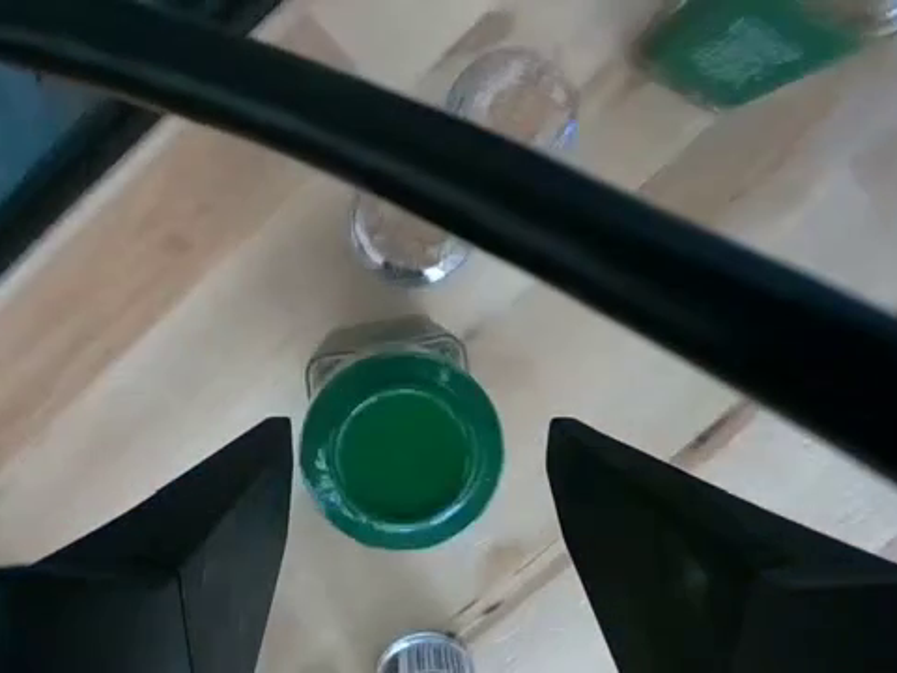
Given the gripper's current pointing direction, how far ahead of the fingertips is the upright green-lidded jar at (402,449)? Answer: 1.5 cm.
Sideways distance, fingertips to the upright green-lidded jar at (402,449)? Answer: 0.3 cm left.
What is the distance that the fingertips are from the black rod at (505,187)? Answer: 7.1 cm.
